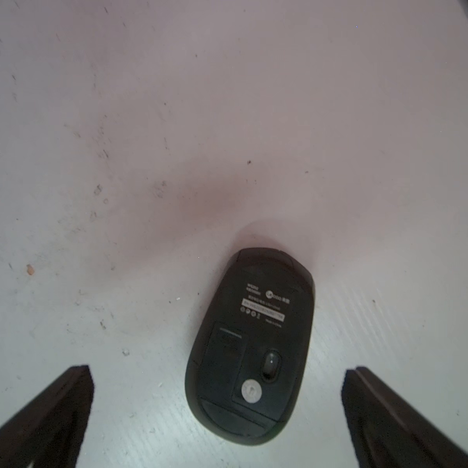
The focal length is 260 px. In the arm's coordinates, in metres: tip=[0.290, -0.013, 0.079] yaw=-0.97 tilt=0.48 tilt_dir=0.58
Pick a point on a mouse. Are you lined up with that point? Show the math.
Mouse: pixel (250, 348)
Going straight down, the gripper lands at: (223, 337)
Error right in the image ≈ 0.014 m
Error up in the image ≈ -0.004 m
Image right, in the arm's axes = (cos(yaw), sin(yaw)) = (cos(-0.97), sin(-0.97)) = (0.565, -0.825)
Image up, in the arm's axes = (-sin(yaw), cos(yaw)) = (0.825, 0.565)
Move = error right × image right + error up × image up = 0.014 × (0.565, -0.825) + (-0.004) × (0.825, 0.565) = (0.005, -0.014) m
Goal = tip + move = (0.290, -0.013) + (0.005, -0.014) = (0.295, -0.027) m
Distance to move = √(0.005² + (-0.014)²) = 0.015 m
Lined up (within 0.02 m)? 0.015 < 0.02, so yes
